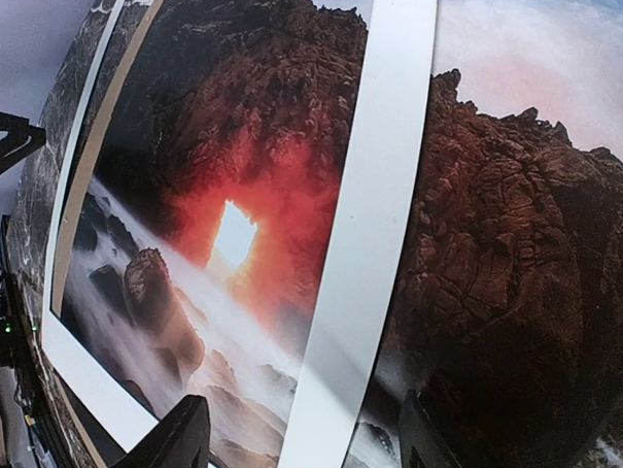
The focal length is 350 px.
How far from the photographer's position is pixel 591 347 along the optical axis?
0.073 metres

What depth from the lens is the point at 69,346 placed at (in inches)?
8.93

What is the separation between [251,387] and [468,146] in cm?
11.7

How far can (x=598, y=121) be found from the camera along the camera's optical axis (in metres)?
0.075

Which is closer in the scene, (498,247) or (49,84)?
(498,247)

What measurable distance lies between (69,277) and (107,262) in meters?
0.071

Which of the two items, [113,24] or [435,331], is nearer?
[435,331]

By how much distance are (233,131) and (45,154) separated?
30.5 cm

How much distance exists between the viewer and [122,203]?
0.190 meters

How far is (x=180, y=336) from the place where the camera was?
155 millimetres

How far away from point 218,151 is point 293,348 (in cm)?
8.9

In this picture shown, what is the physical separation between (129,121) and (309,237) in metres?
0.152

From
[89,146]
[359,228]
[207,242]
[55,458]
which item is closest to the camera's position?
[359,228]

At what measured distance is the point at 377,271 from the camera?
10.9 cm

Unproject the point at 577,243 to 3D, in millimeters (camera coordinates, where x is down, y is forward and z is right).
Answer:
(3, 78, 73)

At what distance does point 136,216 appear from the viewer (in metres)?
0.180

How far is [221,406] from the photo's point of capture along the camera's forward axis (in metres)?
0.139

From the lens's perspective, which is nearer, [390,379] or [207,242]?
[390,379]

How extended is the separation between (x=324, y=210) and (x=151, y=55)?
6.47 inches

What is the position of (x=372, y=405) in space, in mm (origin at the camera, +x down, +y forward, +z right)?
(56, 105, 20)

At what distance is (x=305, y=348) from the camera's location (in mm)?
120

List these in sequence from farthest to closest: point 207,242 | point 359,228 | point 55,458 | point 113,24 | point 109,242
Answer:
point 55,458
point 113,24
point 109,242
point 207,242
point 359,228

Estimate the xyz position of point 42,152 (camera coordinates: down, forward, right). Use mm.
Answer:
(-94, 314, -306)
